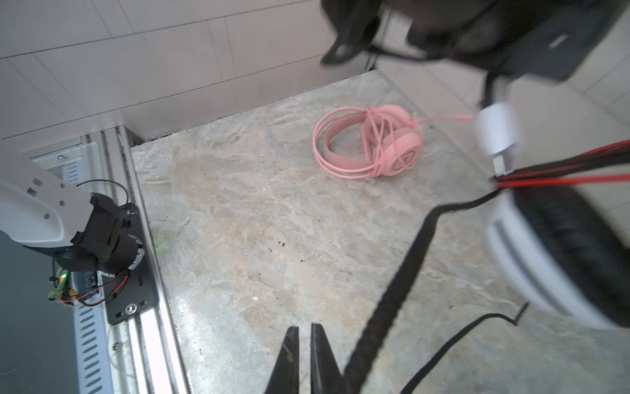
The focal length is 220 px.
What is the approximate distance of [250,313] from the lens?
37.2 centimetres

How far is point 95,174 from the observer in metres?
0.462

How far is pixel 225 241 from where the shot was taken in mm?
423

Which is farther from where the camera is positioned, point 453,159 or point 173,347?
point 453,159

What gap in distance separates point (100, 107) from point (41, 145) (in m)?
0.149

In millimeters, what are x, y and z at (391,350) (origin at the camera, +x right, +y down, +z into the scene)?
(145, 211, 361)

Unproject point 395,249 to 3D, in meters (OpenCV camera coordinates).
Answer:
(0.182, 0.069, 0.438)

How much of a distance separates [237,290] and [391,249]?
0.299 meters

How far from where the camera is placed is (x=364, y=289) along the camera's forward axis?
401 millimetres

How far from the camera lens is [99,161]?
0.475 metres

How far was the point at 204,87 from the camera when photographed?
548 millimetres

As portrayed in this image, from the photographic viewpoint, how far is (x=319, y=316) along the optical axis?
37.7cm

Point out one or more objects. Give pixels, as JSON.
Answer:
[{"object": "black cable", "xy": [392, 283]}]

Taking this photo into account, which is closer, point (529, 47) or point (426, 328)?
point (529, 47)

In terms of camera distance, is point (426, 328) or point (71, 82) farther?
point (71, 82)

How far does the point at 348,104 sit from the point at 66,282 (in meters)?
0.681

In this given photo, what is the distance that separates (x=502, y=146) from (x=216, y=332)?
0.413 m

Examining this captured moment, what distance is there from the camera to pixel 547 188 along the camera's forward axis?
0.143 m
